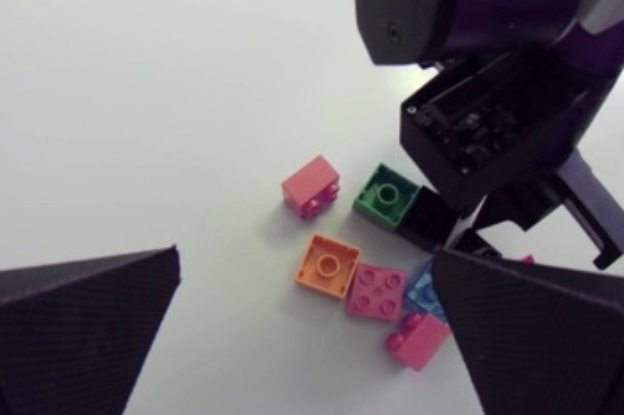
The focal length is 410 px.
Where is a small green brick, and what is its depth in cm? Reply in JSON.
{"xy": [385, 195], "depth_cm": 26.0}
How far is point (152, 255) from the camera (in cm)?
9.2
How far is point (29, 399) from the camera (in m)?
0.044
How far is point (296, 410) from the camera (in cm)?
21.5
